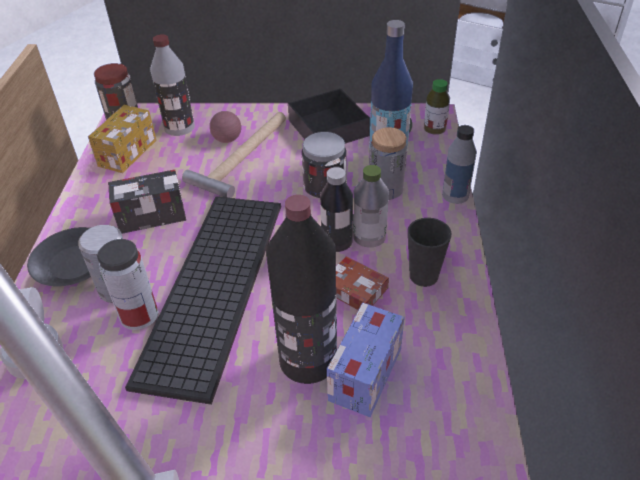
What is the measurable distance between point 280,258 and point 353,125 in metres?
0.64

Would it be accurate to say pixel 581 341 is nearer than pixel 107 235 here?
Yes

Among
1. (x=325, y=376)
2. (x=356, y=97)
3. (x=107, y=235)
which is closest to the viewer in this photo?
(x=325, y=376)

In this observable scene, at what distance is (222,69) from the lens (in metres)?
1.60

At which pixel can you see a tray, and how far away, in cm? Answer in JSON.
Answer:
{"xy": [329, 116], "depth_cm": 142.5}

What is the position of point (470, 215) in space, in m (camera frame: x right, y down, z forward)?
(0.280, -0.046, 1.178)

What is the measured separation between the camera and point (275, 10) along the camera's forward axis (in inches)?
58.53

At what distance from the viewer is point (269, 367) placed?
0.95m

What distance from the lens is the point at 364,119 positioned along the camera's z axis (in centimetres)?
133.7

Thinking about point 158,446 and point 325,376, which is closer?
point 158,446

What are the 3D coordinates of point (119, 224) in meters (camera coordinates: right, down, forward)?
(-0.365, -0.028, 1.151)

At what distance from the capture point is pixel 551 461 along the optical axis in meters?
0.98

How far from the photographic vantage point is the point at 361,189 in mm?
1055

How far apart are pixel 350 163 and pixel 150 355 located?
0.58 m

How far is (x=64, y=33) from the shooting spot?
10.679ft

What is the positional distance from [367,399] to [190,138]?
77.0 cm

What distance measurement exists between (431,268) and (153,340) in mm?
451

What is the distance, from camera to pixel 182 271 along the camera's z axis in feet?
3.53
